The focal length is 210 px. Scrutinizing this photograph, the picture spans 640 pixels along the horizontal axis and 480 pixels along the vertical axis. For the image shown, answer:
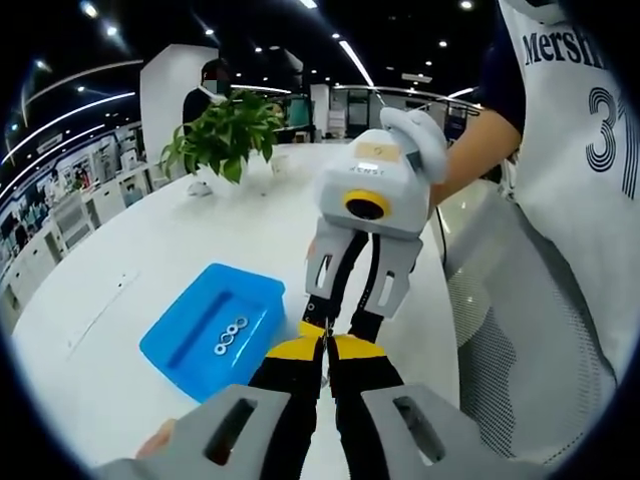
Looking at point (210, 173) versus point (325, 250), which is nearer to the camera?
point (325, 250)

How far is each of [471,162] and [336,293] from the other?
8.15 inches

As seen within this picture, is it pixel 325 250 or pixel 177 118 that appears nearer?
pixel 325 250

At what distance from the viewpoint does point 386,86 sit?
5.01m

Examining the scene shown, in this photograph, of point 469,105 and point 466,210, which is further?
point 469,105

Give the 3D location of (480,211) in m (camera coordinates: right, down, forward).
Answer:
(0.279, -0.049, 0.291)

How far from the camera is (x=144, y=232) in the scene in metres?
0.47

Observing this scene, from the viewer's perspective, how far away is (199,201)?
0.64m

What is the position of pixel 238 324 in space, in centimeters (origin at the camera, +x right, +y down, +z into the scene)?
(-10.9, 11.2, 25.1)

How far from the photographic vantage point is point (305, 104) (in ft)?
5.06

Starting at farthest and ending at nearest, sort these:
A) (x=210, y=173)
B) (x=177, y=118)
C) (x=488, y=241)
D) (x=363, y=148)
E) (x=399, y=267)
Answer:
1. (x=177, y=118)
2. (x=210, y=173)
3. (x=488, y=241)
4. (x=399, y=267)
5. (x=363, y=148)

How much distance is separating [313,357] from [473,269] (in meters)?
0.34

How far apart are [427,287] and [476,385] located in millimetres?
179

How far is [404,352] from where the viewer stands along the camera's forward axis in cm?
21.3

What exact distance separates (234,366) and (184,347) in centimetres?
11.0

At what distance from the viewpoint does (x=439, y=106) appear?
15.125ft

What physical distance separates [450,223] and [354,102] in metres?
5.27

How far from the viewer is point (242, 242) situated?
0.42m

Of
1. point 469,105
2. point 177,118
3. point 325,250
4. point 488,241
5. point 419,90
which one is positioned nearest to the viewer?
point 325,250

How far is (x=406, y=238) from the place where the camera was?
15.0 cm

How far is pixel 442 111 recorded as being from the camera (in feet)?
15.20

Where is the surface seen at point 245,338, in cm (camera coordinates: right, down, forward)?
(-9.3, 12.2, 23.2)

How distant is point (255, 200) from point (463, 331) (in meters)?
0.61
